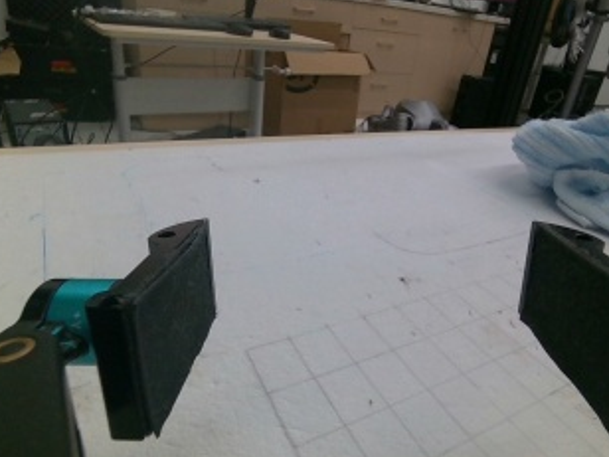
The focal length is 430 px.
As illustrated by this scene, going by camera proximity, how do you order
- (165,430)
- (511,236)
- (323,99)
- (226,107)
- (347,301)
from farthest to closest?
1. (323,99)
2. (226,107)
3. (511,236)
4. (347,301)
5. (165,430)

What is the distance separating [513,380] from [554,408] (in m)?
0.018

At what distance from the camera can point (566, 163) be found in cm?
35.1

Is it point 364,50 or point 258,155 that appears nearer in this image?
point 258,155

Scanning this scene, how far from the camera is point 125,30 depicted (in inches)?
56.93

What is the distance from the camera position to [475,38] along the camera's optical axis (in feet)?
9.201

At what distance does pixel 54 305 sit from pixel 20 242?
19.4cm

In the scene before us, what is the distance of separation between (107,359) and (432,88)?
3.072 metres

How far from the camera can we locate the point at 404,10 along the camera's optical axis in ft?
8.351

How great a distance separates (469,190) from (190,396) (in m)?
0.300

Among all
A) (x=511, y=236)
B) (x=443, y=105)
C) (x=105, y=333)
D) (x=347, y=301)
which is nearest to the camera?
(x=105, y=333)

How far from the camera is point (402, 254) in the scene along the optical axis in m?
0.264

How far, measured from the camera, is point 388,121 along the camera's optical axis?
8.188 feet

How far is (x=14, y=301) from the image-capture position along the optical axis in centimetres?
19.6

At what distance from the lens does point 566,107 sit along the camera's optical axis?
272.7 centimetres

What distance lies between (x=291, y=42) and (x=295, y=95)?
797 millimetres

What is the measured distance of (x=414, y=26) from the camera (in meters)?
2.614

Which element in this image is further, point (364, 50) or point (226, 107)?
point (364, 50)

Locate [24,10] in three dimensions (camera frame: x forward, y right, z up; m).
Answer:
(2.032, -1.290, 1.007)

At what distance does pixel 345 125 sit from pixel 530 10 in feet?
4.333

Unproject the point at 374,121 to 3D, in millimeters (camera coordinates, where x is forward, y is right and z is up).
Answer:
(2596, 431, 652)

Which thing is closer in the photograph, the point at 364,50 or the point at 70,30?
the point at 70,30

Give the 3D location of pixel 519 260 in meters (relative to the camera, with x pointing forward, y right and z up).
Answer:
(0.270, 0.139, -0.020)
